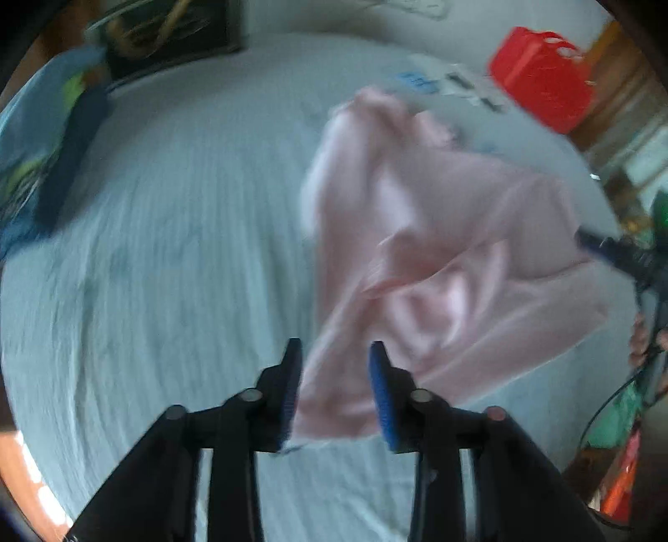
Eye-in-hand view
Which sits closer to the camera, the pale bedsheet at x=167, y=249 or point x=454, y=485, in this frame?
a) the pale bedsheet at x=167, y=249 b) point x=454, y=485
b) point x=454, y=485
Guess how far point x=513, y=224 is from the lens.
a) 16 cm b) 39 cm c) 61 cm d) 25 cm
d) 25 cm
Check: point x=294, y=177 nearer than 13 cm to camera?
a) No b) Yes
a) No
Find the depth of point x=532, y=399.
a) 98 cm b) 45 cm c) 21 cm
c) 21 cm
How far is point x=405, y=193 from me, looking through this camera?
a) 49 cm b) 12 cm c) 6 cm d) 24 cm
d) 24 cm
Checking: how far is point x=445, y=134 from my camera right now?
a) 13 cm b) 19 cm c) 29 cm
c) 29 cm
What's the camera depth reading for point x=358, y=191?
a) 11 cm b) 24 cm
b) 24 cm
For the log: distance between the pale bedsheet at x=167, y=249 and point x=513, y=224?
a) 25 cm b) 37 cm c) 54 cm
b) 37 cm
